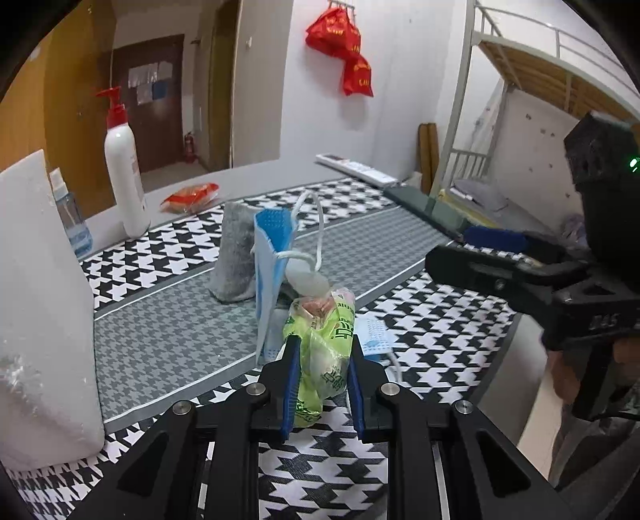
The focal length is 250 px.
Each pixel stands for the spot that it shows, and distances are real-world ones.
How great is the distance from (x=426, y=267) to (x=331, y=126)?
4.986 ft

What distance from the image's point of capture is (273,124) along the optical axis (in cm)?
118.5

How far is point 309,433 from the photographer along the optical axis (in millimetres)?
125

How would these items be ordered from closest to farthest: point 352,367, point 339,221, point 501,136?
point 352,367
point 339,221
point 501,136

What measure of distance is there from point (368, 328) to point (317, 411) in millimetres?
96

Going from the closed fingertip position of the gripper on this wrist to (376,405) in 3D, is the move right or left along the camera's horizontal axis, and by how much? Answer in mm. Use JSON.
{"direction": "right", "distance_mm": 19}

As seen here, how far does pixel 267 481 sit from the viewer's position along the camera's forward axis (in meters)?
0.100

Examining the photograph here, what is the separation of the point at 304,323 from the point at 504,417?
173mm

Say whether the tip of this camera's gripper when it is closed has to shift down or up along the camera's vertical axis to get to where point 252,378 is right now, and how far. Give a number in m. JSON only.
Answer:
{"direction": "down", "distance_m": 0.031}

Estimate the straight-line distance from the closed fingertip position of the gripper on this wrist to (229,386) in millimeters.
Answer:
71

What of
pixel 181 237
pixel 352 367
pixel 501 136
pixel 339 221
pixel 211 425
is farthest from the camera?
pixel 501 136

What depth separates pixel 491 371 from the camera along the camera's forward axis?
162 mm

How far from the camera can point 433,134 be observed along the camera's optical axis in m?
1.828

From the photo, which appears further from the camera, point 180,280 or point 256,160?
point 256,160

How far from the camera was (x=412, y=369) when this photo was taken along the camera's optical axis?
0.164m

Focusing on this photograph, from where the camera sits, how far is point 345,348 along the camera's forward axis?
106mm

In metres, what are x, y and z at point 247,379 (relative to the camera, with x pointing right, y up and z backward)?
(-0.049, -0.067, -0.147)

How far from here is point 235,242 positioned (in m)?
0.177

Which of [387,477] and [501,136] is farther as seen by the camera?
[501,136]

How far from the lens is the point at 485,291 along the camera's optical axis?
89mm

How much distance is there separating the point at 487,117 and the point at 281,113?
68.60 inches

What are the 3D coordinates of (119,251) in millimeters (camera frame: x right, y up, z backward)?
(-253, 34, -229)

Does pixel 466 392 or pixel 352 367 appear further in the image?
pixel 466 392

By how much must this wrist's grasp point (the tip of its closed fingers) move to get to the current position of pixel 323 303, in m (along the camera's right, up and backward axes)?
(0.001, 0.021, -0.004)

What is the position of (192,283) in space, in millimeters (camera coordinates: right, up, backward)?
(-120, -5, -206)

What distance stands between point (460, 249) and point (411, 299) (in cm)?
12.4

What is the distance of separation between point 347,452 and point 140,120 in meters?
3.911
